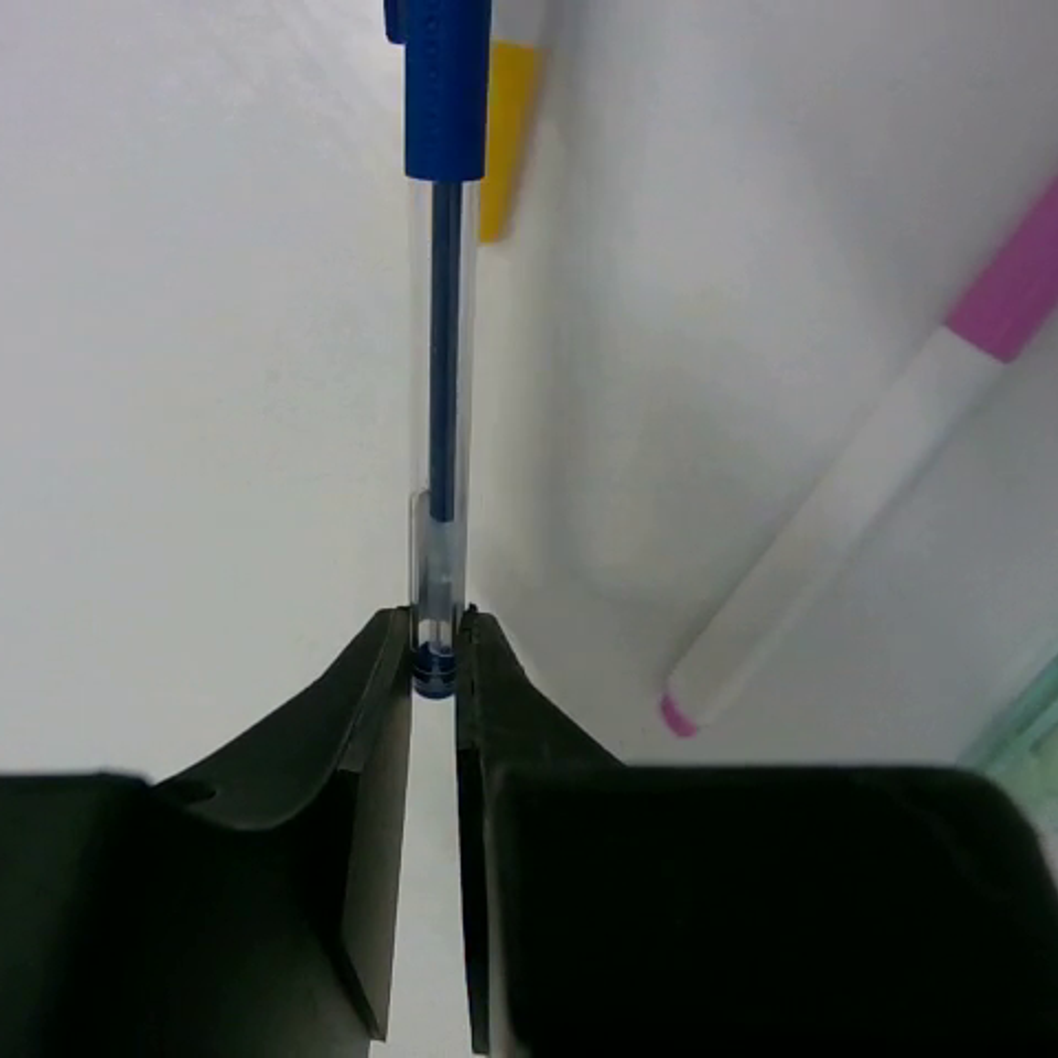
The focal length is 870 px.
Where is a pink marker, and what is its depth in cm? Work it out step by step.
Position in the image: (904, 441)
Endpoints: (870, 418), (926, 464)
Span in pixels = √((926 − 870)² + (464 − 418)²) = 72 px
Physical span ≈ 1.3 cm
Depth = focal length × physical span / span in pixels = 870 × 1.3 / 72 = 15.7 cm
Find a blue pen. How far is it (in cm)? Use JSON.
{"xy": [444, 331], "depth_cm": 11.8}
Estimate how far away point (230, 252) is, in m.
0.164
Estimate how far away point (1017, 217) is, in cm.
13.3
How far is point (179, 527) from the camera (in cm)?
19.7
